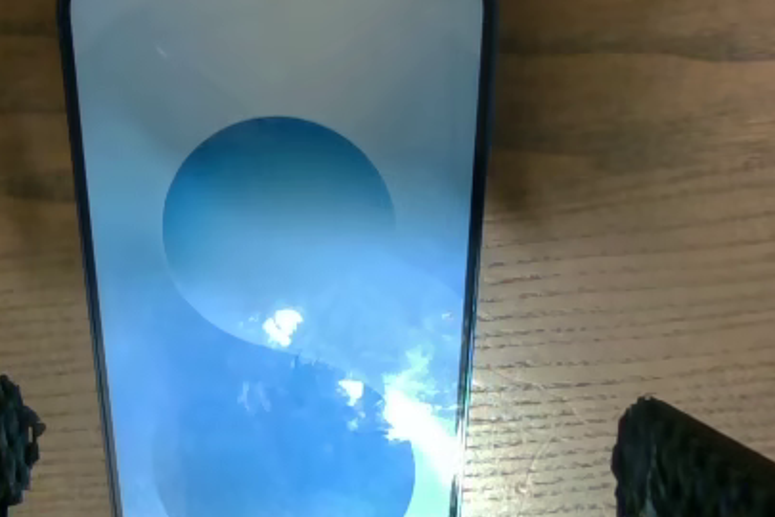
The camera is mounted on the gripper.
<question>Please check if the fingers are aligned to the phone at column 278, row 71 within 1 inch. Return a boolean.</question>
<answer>false</answer>
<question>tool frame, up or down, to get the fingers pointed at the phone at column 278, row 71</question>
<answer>up</answer>
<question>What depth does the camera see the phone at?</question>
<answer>~4.2 inches</answer>
